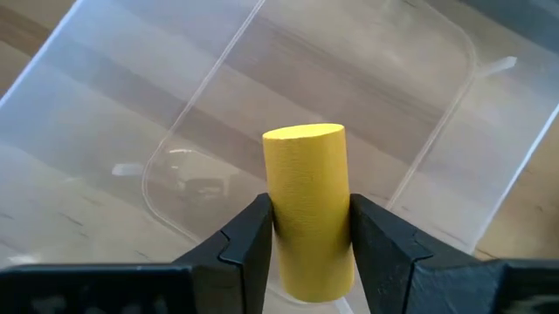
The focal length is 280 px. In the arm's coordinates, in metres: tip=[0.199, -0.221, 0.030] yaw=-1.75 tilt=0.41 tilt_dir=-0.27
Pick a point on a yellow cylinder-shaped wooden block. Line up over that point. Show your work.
Yellow cylinder-shaped wooden block: pixel (307, 208)
Spot straight below the gripper: (312, 205)
Offset right in the picture ≈ -0.004 m
Offset up in the picture ≈ 0.000 m
Picture right, in the arm's axes = (cos(yaw), sin(yaw)) = (cos(-1.75), sin(-1.75)) = (-0.178, -0.984)
Picture up, in the arm's axes = (-sin(yaw), cos(yaw)) = (0.984, -0.178)
Move = offset right × picture right + offset up × picture up = -0.004 × (-0.178, -0.984) + 0.000 × (0.984, -0.178) = (0.001, 0.004) m
New position = tip + move = (0.199, -0.221) + (0.001, 0.004) = (0.200, -0.217) m
Length of the move = √(0.001² + 0.004²) = 0.004 m
Lined up already (within 0.02 m)? 0.004 < 0.02, so yes
